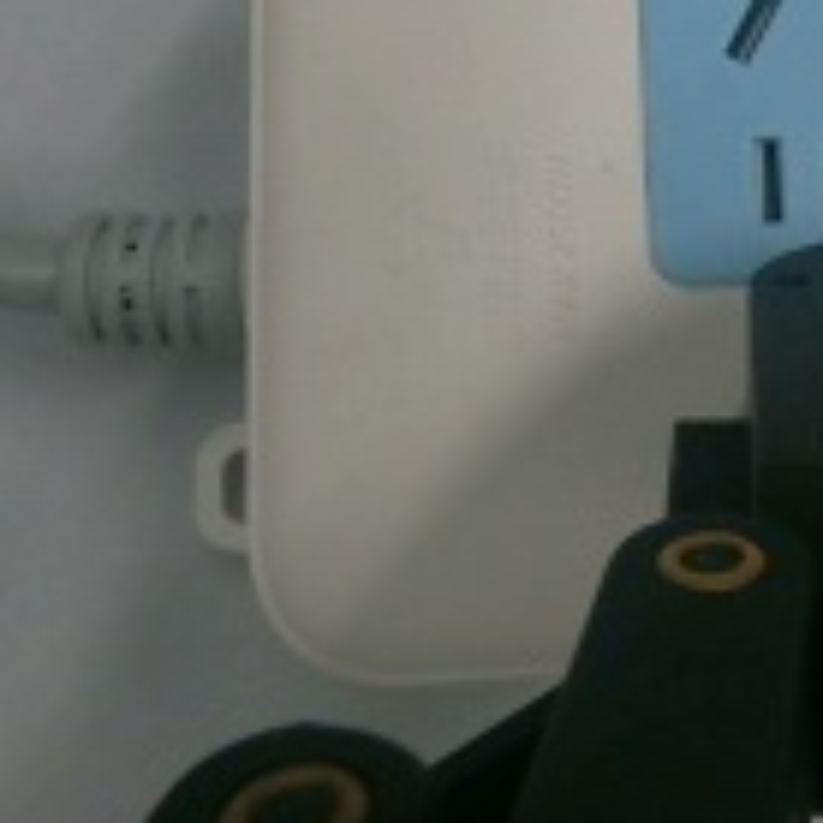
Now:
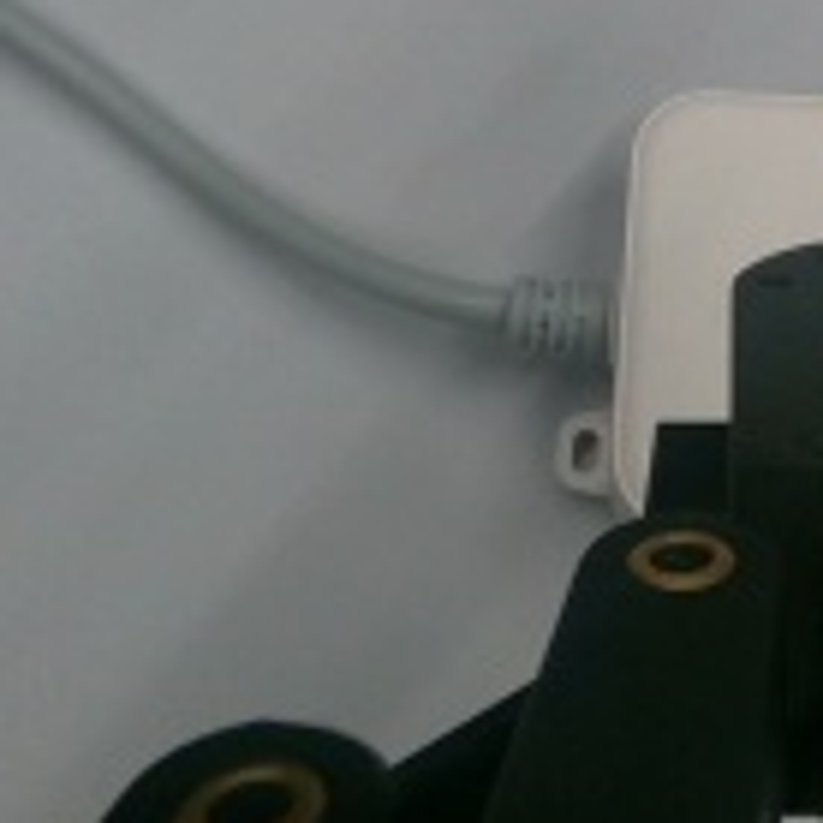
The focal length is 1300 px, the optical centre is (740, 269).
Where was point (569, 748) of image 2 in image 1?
on the gripper
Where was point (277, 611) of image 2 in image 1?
out of view
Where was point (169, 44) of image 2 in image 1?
out of view
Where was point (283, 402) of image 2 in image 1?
out of view
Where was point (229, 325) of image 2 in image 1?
out of view
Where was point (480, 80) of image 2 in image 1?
out of view
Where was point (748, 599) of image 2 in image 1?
on the gripper
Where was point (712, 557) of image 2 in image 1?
on the gripper
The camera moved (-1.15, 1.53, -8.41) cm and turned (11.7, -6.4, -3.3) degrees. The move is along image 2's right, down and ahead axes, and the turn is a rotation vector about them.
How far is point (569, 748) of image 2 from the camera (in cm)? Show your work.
In image 1: it moves with the camera, so can't triangulate
Depth ≈ 5.7 cm
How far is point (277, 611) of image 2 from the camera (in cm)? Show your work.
In image 1: out of view, so can't triangulate
Depth ≈ 20.3 cm
